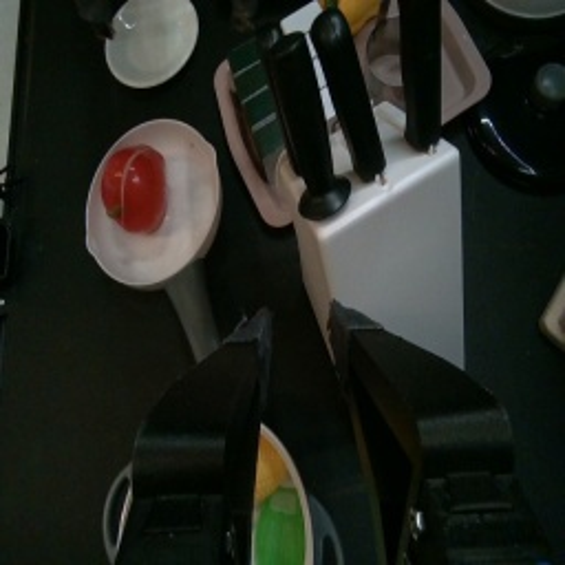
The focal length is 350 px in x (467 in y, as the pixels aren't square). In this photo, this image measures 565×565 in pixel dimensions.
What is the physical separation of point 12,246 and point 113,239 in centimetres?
11.5

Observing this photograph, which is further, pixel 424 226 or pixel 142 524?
pixel 424 226

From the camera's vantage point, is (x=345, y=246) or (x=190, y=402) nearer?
(x=190, y=402)

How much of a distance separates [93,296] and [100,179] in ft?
0.268

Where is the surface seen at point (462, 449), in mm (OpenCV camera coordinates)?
(37, 26, 71)

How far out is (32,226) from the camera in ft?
1.146

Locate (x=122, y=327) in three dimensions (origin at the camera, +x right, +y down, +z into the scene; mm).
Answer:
(-145, 32, 309)

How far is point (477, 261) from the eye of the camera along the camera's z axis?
29.2 cm

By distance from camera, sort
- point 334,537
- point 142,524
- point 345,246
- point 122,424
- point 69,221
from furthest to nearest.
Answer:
point 69,221
point 122,424
point 334,537
point 345,246
point 142,524

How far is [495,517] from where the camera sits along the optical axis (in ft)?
0.217

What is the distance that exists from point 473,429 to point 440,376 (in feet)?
0.049

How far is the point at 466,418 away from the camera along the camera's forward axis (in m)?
0.072

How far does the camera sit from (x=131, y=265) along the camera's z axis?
31.8cm

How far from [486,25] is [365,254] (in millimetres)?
300

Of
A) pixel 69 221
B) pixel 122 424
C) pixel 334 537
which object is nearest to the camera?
pixel 334 537

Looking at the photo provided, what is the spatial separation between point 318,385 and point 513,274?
17.6 cm

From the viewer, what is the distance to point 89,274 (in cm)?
32.7

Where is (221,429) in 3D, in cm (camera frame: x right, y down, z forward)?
(-1.3, 2.4, 7.4)

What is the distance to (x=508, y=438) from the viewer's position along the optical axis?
0.071 m

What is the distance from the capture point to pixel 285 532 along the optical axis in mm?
240

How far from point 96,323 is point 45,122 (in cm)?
20.3

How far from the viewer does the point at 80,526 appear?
10.58 inches

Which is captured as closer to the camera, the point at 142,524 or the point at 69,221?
the point at 142,524
